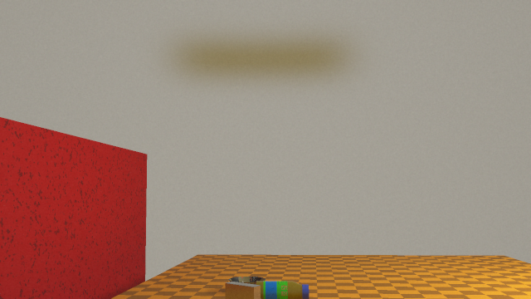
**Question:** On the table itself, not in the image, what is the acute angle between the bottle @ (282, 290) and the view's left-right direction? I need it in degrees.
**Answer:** 1

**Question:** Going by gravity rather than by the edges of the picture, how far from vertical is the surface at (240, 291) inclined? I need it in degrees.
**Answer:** 0

